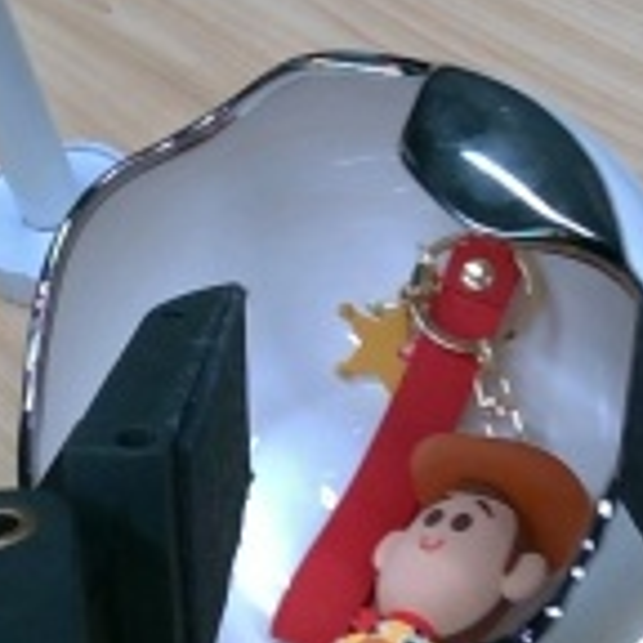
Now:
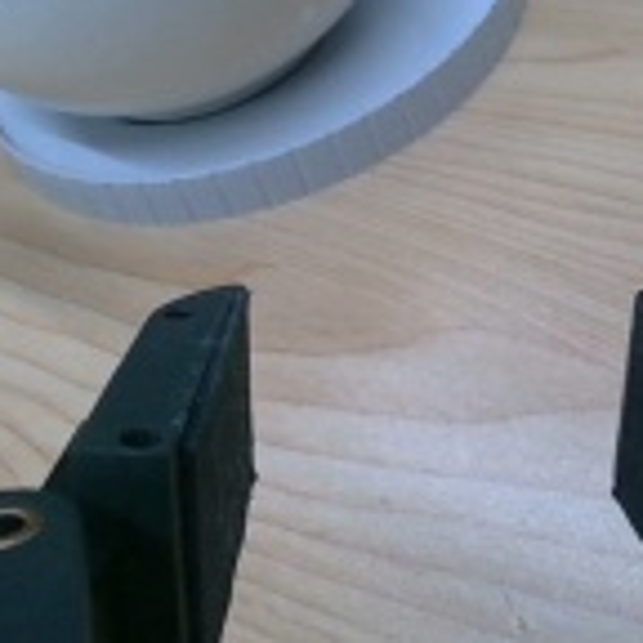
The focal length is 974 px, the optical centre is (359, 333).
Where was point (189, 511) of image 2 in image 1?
on the gripper
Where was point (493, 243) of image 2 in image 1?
out of view
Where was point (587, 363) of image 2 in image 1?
out of view
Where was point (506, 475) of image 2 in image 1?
out of view
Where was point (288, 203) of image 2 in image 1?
out of view
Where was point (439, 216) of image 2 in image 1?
out of view
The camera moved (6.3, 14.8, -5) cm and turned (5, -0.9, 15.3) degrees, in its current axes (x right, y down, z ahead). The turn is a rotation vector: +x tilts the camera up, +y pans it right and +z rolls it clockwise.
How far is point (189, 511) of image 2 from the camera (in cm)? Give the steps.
In image 1: it moves with the camera, so can't triangulate
Estimated depth ≈ 7.7 cm
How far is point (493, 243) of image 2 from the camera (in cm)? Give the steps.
In image 1: out of view, so can't triangulate
Estimated depth ≈ 22.0 cm
